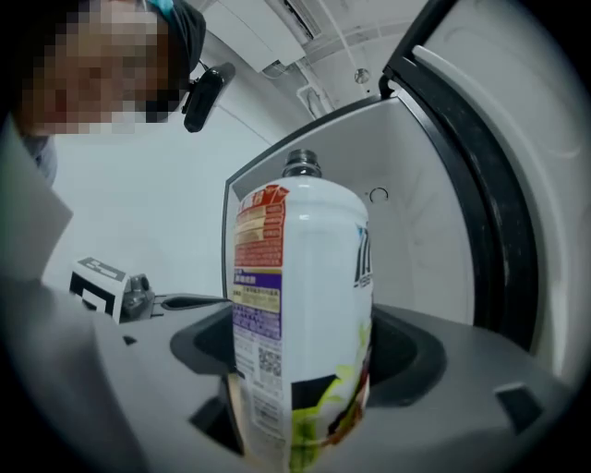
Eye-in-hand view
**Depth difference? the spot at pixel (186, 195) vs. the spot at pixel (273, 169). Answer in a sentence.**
Taking the spot at pixel (273, 169) as the reference, the spot at pixel (186, 195) is farther away by 26.5 cm.

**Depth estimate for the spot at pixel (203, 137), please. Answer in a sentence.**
Along the camera's viewing axis, the spot at pixel (203, 137) is 63.2 cm out.

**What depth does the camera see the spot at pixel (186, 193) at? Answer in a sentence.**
The picture puts the spot at pixel (186, 193) at a depth of 54.2 cm.

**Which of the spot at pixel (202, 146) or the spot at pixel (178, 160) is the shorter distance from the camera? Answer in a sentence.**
Of the spot at pixel (202, 146) and the spot at pixel (178, 160), the camera is closer to the spot at pixel (178, 160).

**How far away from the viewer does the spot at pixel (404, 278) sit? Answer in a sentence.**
The spot at pixel (404, 278) appears at a camera distance of 26.7 cm.

